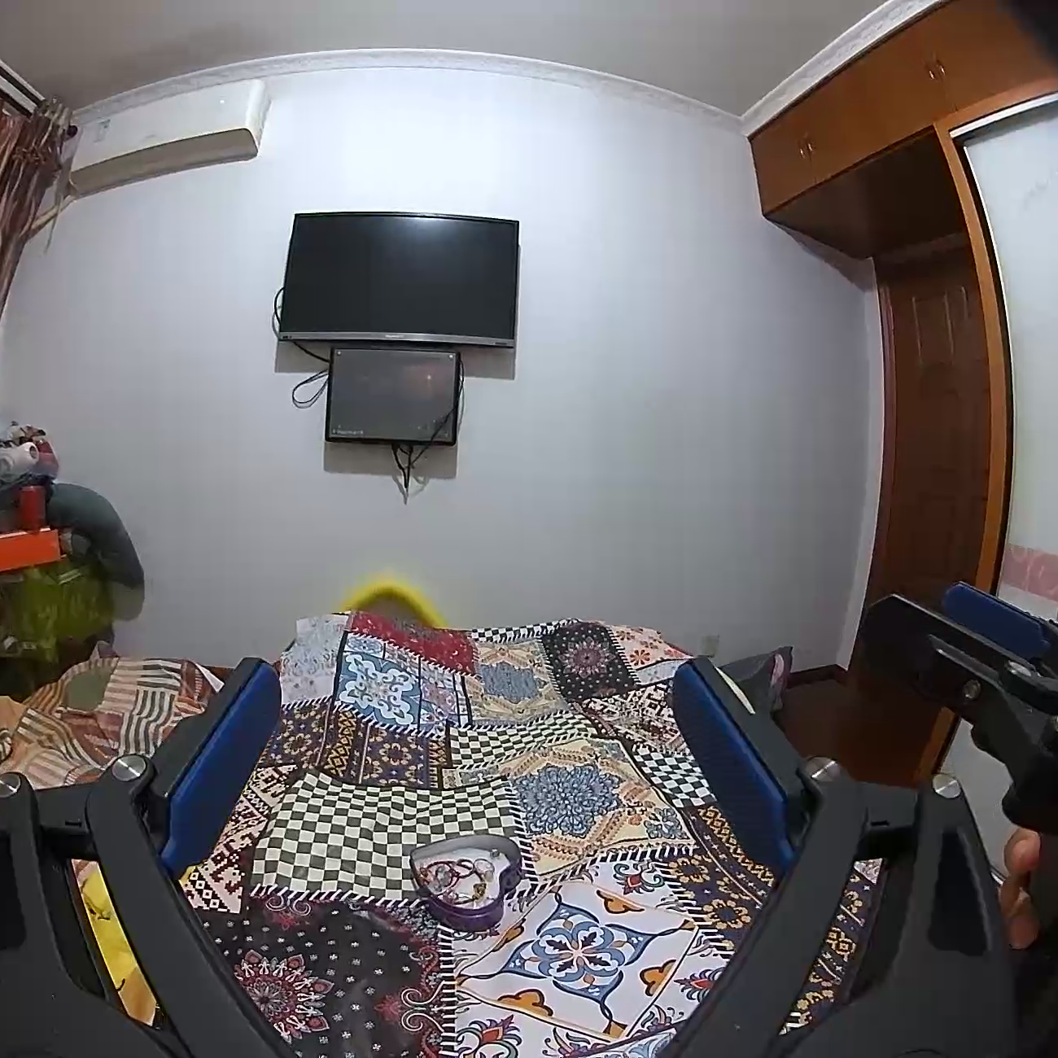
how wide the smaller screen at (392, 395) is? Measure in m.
0.381
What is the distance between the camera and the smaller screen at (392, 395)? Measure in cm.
143.1
